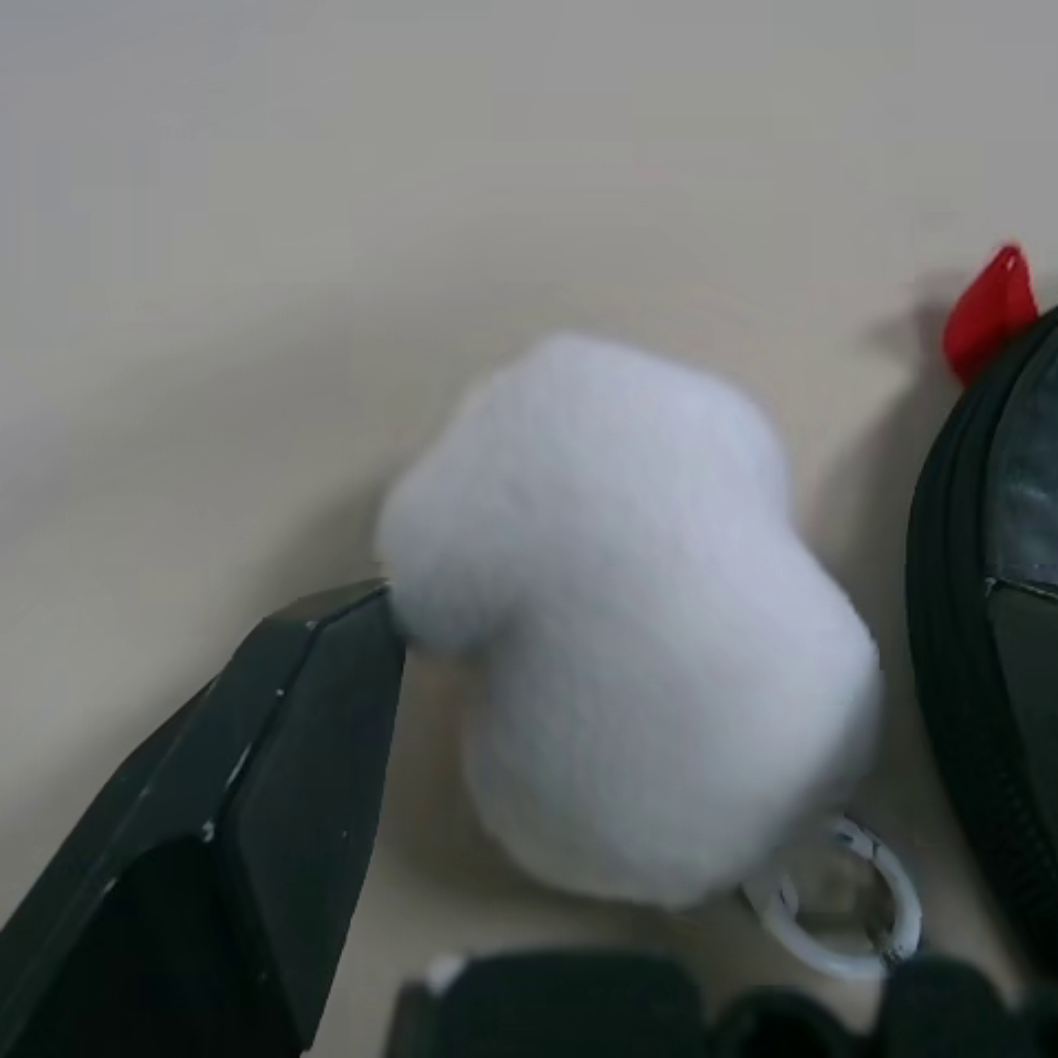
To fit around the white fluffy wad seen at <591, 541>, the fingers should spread 38 millimetres.
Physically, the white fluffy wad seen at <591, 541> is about 60 millimetres in length.
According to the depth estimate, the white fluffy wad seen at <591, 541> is 89 millimetres from the camera.
